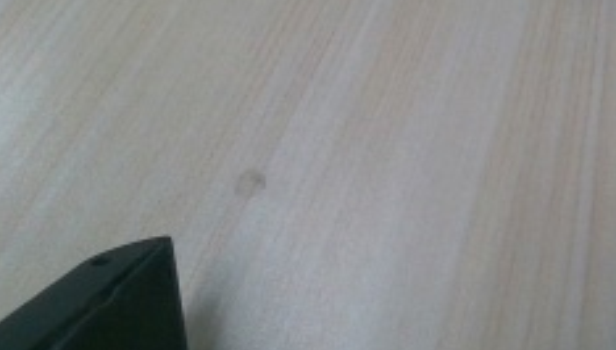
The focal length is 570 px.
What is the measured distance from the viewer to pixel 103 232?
0.380 ft

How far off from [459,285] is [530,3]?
0.074m

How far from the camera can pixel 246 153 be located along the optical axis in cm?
12.1

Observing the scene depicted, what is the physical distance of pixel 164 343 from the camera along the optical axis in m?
0.082

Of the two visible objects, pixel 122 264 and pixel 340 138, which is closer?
pixel 122 264

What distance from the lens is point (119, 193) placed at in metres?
0.120

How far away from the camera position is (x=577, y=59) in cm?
12.3

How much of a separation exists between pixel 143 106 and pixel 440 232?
6.9cm

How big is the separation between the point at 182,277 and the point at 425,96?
0.062 m

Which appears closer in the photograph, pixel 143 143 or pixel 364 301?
pixel 364 301

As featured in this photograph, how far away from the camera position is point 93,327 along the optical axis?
69 mm

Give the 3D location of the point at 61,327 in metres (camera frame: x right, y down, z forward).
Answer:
(-0.027, 0.017, 0.067)

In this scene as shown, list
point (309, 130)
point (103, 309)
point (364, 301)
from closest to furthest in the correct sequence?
point (103, 309)
point (364, 301)
point (309, 130)

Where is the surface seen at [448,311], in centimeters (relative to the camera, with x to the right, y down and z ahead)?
(2.5, 2.4, 9.8)

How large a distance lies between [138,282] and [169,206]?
0.131ft

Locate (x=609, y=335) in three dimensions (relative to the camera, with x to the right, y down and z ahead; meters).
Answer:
(0.053, 0.028, 0.091)

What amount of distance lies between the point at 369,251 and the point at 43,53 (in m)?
0.089

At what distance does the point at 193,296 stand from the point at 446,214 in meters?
0.049

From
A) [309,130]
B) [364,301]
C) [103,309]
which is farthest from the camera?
[309,130]

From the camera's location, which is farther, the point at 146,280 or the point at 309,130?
the point at 309,130

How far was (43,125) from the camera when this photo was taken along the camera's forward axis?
0.431ft

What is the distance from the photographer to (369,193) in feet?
0.369

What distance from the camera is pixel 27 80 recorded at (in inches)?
5.46
